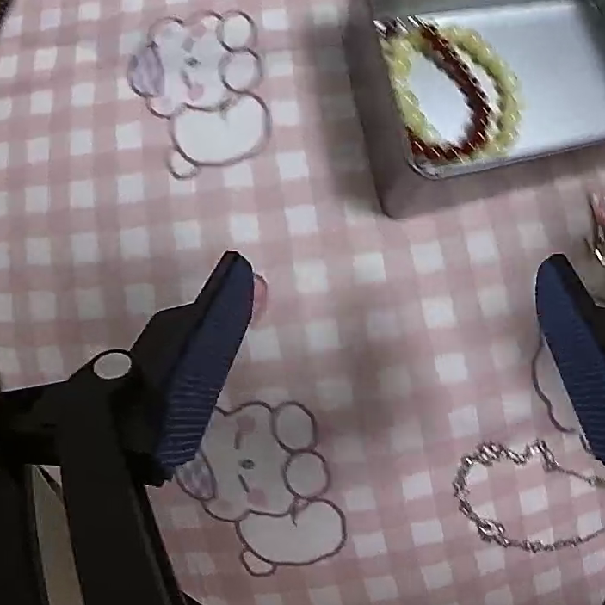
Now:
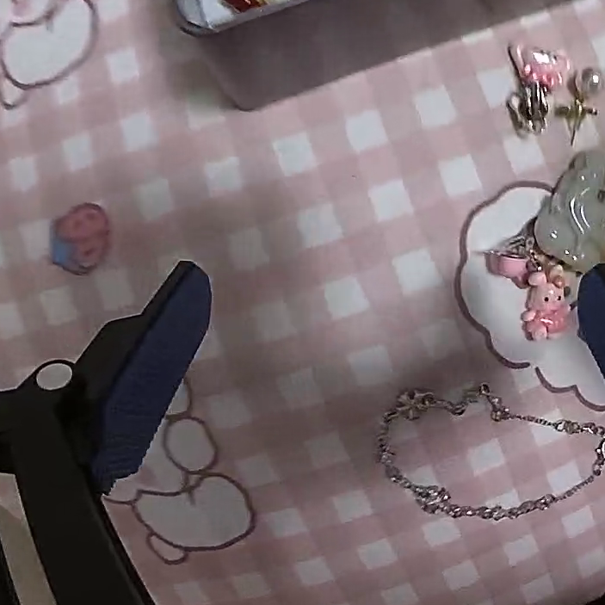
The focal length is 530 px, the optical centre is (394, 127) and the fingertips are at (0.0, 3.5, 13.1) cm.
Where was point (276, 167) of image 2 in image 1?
[412, 265]
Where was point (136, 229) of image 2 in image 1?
[290, 297]
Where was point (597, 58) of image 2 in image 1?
out of view
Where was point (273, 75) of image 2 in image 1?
[422, 197]
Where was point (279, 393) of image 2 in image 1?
[390, 438]
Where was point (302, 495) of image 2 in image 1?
[389, 521]
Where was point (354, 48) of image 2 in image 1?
[482, 185]
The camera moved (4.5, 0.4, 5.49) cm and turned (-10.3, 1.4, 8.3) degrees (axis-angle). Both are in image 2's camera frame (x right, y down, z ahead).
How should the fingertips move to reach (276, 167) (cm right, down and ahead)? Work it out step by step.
In image 1: (412, 265)
Lens distortion: small
Corrected for the turn = (412, 265) rotated by (10.3, -1.4, -8.3) degrees = (411, 164)
Parallax in x = 411 − 276 = 135 px
Pixels from centre = 411 − 394 = 17 px
Depth = (focal length × move right − pixels from centre × move ahead) / parallax = (530 × 4.5 − 17 × 5.49) / 135 = (2385 − 93.33) / 135 = 2291.67 / 135 = 17.0 cm
Right of the camera = (x − centre x) × depth / focal length = (276 − 394) × 17.0 / 530 = -3.8 cm
Down from the camera = (y − centre y) × depth / focal length = (167 − 127) × 17.0 / 530 = 1.3 cm
Offset = (right, down, depth) − fingertips = (-3.8, 1.3, 17.0) − (0.0, 3.5, 13.1) = (-3.8, -2.2, 3.9) cm
Would the fingertips close on that exact spot? no
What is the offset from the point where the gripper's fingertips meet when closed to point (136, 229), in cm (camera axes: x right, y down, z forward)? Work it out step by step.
In image 1: (290, 297)
Lens distortion: too large to triangulate
Estimated depth ≈ 15.5 cm
Right of the camera ≈ -8.4 cm
Down from the camera ≈ 3.3 cm
Offset = (right, down, depth) − fingertips = (-8.4, 3.3, 15.5) − (0.0, 3.5, 13.1) = (-8.4, -0.2, 2.4) cm
Would the fingertips close on that exact spot? no
